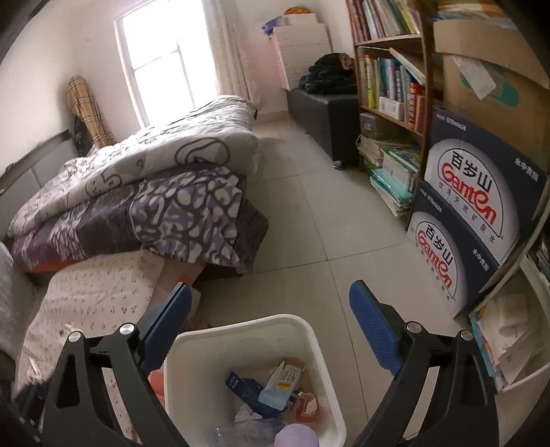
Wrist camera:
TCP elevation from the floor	437 millimeters
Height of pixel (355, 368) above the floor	0 millimeters
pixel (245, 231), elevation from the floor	220 millimeters
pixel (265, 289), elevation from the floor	0 millimeters
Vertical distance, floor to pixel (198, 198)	331 millimeters
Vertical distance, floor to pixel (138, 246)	260 millimeters
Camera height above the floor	548 millimeters
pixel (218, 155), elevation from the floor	373 millimeters
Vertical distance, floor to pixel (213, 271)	51 millimeters
